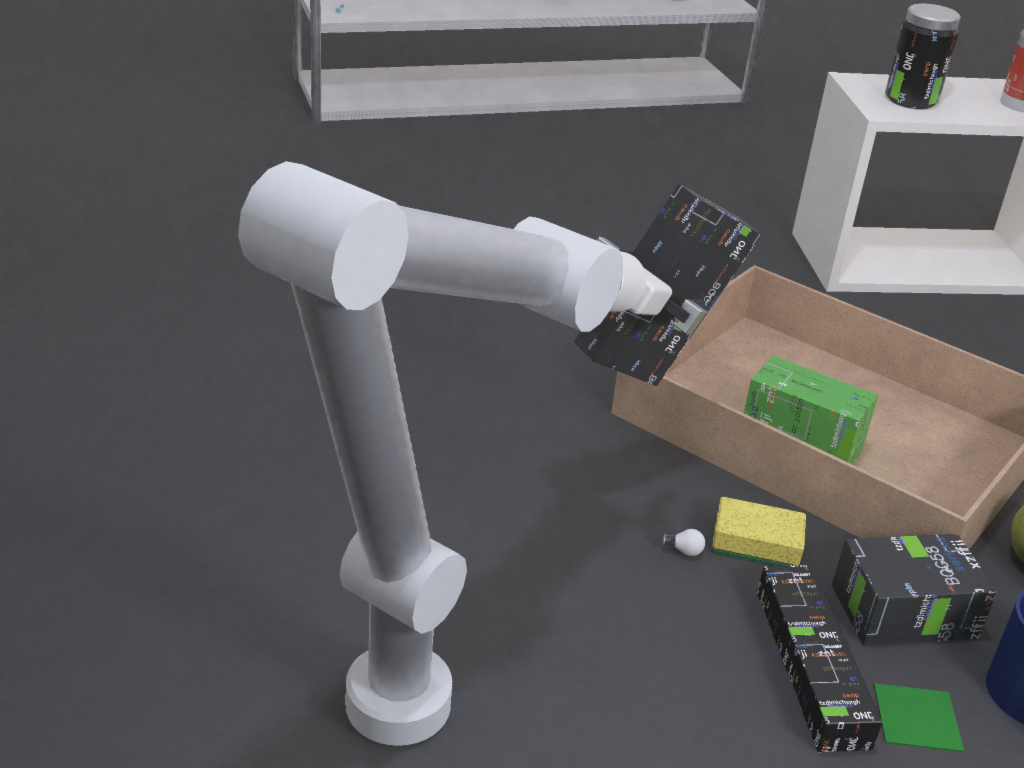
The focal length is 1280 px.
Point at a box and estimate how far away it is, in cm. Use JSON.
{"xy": [684, 261], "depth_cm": 117.4}
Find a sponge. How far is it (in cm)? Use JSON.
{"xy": [759, 533], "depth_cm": 124.6}
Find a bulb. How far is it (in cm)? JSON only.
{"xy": [686, 542], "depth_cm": 124.3}
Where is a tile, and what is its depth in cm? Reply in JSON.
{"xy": [918, 718], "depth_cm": 110.2}
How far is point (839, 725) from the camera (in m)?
1.048
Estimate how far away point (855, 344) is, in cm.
155.8
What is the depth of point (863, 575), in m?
1.167
